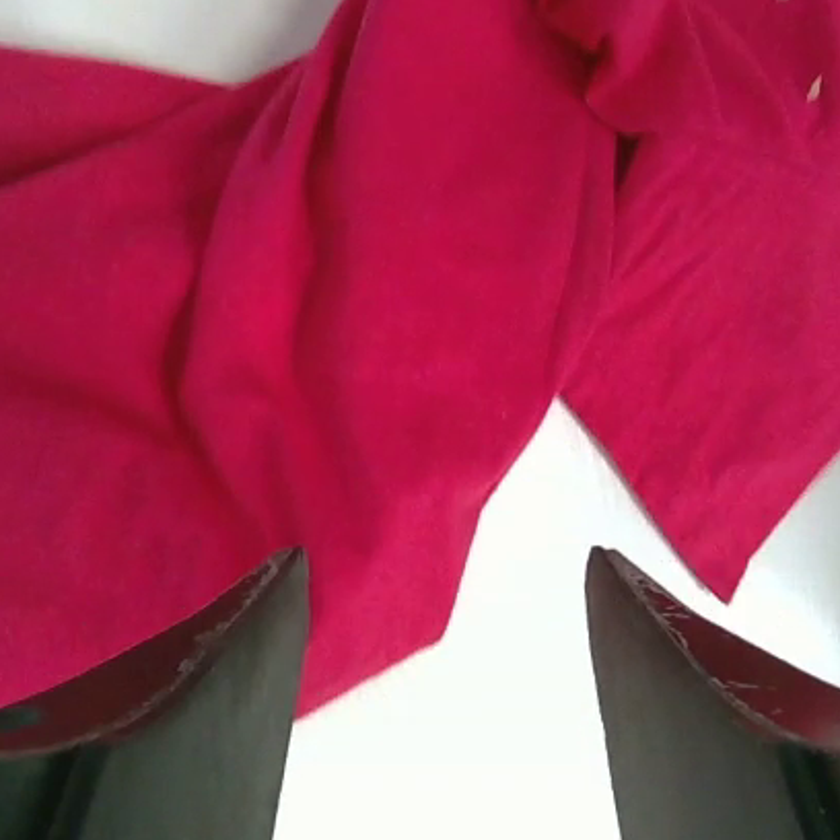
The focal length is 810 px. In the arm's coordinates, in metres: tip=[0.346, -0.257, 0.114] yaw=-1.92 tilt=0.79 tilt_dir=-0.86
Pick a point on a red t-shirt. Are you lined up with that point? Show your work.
Red t-shirt: pixel (324, 278)
Going straight down, the gripper lands at: (302, 461)
Error right in the image ≈ 0.009 m
Error up in the image ≈ 0.051 m
Image right, in the arm's axes = (cos(yaw), sin(yaw)) = (cos(-1.92), sin(-1.92)) = (-0.342, -0.940)
Image up, in the arm's axes = (-sin(yaw), cos(yaw)) = (0.940, -0.342)
Move = error right * image right + error up * image up = 0.009 * (-0.342, -0.940) + 0.051 * (0.940, -0.342) = (0.045, -0.026) m
Target = tip + move = (0.346, -0.257) + (0.045, -0.026) = (0.391, -0.283) m
Distance to move = sqrt(0.045^2 + (-0.026)^2) = 0.052 m
Lined up (within 0.02 m)? 0.052 >= 0.02, so no
